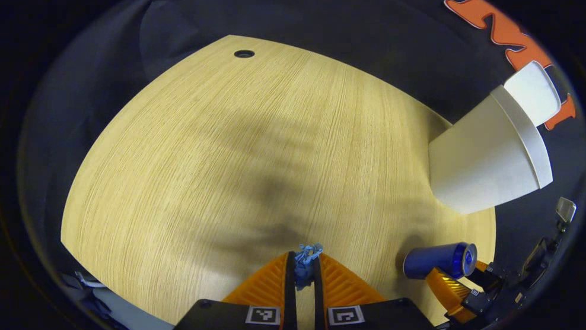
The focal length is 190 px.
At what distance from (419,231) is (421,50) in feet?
1.542

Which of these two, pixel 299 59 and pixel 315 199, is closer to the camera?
pixel 315 199

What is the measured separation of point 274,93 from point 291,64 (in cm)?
12.4

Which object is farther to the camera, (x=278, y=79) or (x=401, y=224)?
(x=278, y=79)

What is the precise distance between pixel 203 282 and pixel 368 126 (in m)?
0.361

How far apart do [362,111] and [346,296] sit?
339 millimetres

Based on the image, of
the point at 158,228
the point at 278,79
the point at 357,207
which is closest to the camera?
the point at 158,228

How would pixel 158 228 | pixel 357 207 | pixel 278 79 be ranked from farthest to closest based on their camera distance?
pixel 278 79 > pixel 357 207 > pixel 158 228

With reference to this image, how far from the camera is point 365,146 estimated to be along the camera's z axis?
28.9 centimetres

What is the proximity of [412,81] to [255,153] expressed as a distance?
481 millimetres

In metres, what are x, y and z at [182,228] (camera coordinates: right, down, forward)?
(-0.123, 0.077, 0.173)

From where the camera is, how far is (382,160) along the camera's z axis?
0.282 metres

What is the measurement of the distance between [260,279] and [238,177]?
147mm

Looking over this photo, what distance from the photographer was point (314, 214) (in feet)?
0.693

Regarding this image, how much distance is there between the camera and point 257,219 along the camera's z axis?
198mm

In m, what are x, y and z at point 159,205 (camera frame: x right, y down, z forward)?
(-0.157, 0.051, 0.178)

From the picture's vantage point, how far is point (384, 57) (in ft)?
1.221

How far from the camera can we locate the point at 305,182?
231 millimetres

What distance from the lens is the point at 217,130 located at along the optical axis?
9.48 inches

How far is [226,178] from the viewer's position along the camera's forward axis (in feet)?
0.692

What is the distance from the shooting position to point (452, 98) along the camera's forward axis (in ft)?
1.246

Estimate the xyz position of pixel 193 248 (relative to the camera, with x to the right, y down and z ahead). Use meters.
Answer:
(-0.109, 0.099, 0.166)

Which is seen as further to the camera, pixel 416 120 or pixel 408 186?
pixel 416 120
